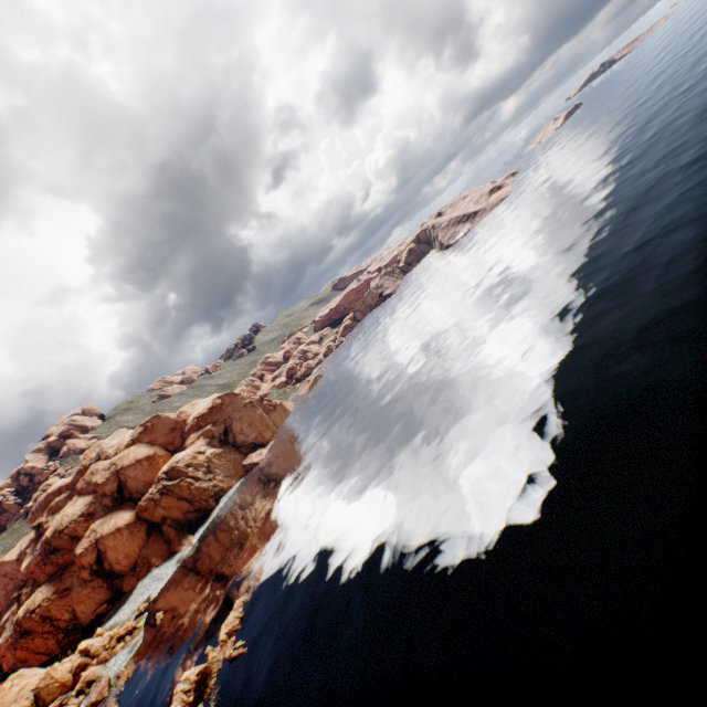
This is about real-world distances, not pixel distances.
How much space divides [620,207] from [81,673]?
114m

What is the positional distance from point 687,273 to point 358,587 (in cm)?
4243

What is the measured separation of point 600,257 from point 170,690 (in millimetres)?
75736

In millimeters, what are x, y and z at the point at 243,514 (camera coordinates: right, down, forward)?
(-22018, 32198, 70812)

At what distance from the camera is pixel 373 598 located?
3047cm

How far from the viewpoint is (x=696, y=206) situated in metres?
40.2

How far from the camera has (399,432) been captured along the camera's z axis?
50000 millimetres

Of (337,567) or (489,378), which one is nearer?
(337,567)

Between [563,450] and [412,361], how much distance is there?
40656 mm

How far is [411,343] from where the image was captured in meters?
77.1

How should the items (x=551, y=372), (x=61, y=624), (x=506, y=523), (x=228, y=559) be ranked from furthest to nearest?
(x=61, y=624)
(x=228, y=559)
(x=551, y=372)
(x=506, y=523)

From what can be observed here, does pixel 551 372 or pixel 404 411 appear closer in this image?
pixel 551 372

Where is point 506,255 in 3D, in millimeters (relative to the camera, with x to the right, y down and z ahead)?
(32867, -21001, 75938)

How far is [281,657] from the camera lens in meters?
32.9

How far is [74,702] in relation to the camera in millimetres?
55094

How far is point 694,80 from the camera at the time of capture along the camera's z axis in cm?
7512

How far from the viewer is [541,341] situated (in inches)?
1642

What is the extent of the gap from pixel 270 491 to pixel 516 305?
5627cm

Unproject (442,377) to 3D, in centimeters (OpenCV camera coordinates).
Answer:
(1344, 359, 5341)

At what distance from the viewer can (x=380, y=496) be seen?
41344 mm

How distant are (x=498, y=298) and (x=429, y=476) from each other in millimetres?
36605

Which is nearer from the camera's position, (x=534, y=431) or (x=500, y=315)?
(x=534, y=431)

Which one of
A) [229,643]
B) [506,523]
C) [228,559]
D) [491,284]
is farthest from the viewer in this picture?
[491,284]
